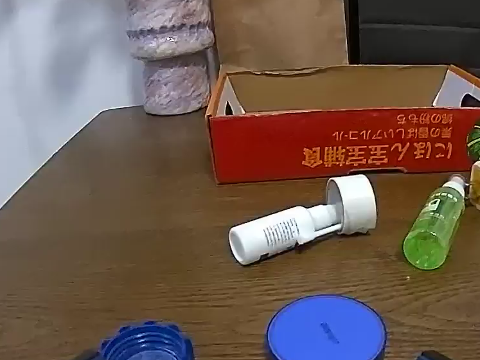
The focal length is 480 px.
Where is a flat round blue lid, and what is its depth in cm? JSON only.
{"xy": [324, 342], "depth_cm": 25.4}
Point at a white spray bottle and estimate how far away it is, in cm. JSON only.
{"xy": [303, 227], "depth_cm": 35.5}
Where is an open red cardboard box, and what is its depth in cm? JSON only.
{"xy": [361, 141], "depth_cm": 45.5}
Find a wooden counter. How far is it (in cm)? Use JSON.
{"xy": [148, 206], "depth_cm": 45.4}
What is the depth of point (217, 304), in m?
0.32
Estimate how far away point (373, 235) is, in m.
0.38
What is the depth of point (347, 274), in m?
0.34
